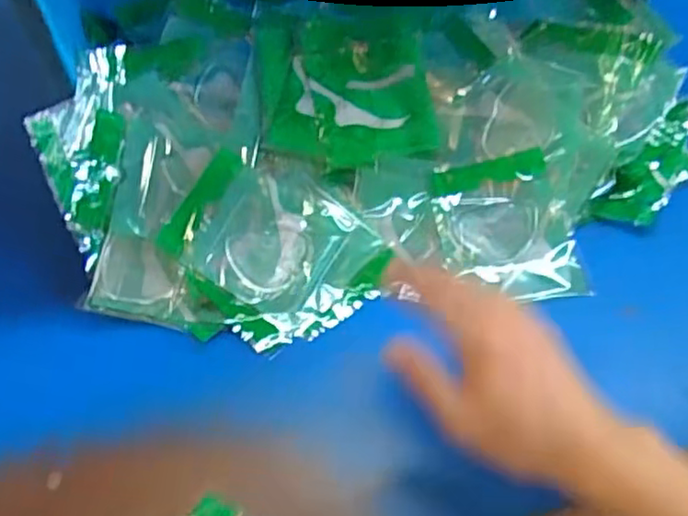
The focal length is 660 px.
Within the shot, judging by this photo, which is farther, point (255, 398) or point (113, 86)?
point (113, 86)

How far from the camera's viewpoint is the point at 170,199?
0.55 m

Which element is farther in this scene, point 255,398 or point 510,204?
point 510,204

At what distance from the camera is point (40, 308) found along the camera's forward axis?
53.4 centimetres

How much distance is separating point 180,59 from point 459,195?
26.7cm

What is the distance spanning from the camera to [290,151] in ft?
1.85

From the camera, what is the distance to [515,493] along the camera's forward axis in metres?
0.41

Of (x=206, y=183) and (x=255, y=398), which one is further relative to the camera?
(x=206, y=183)

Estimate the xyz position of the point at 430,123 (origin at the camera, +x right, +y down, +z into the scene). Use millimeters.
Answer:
(74, -116, 571)

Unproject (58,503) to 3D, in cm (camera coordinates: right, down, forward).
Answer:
(-19.0, 16.4, 44.2)

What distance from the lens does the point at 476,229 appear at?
0.55 metres

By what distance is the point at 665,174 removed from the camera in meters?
0.59

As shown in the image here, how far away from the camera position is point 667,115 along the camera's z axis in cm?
60.6

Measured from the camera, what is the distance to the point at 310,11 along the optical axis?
0.60 meters

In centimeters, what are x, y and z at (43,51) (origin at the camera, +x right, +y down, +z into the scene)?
(-22.5, -15.5, 49.9)

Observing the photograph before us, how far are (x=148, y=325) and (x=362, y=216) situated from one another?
7.67 inches

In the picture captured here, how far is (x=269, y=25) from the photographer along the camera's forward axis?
1.924 feet

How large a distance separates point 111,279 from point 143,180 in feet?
0.28

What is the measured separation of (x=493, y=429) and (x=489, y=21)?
0.38 m

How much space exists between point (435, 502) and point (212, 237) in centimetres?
26.7

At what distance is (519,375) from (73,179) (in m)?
0.36
